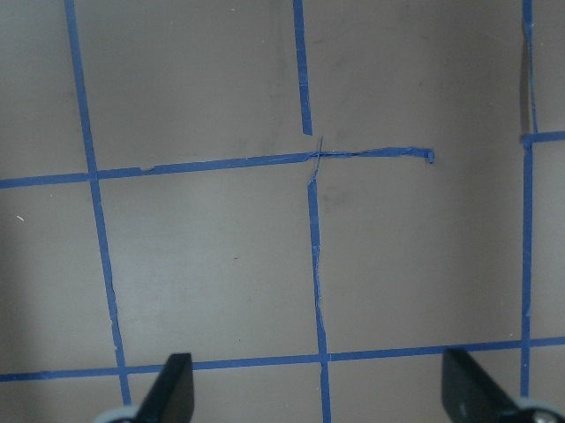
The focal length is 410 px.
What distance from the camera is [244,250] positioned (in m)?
0.469

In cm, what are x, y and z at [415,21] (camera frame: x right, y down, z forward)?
(13.6, -19.9, 42.3)

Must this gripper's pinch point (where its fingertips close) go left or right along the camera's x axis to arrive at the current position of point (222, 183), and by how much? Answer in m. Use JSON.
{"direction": "left", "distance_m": 0.081}

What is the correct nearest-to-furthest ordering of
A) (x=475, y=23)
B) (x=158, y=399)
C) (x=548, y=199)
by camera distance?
(x=158, y=399) → (x=475, y=23) → (x=548, y=199)

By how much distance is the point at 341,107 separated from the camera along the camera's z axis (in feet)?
1.443

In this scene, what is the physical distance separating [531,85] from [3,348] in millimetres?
679

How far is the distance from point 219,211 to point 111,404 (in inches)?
11.04

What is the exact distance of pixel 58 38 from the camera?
0.435m

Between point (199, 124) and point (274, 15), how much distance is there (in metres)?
0.139

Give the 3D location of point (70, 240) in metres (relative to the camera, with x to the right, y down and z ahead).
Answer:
(-0.246, 0.031, 0.472)

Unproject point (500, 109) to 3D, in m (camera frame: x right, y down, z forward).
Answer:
(0.231, -0.110, 0.436)

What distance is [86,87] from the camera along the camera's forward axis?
1.453 feet

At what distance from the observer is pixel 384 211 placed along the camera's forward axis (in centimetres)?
45.7

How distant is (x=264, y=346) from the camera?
1.599 ft

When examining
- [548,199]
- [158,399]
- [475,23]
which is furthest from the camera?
[548,199]

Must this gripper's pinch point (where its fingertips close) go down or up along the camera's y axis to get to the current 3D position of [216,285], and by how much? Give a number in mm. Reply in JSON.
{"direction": "down", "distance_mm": 27}

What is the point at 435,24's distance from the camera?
1.389 feet

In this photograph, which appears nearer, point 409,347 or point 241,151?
point 241,151

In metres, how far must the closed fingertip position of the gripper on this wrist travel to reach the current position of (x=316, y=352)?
0.345

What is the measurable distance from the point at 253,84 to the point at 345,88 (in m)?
0.098

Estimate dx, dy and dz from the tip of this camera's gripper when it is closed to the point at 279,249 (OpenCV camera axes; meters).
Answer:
(-0.017, -0.016, 0.307)

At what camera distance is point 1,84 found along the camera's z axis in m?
0.444

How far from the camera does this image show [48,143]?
454 mm

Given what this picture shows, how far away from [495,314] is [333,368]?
199mm

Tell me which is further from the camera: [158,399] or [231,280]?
[231,280]

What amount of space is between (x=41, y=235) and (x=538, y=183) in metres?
0.561
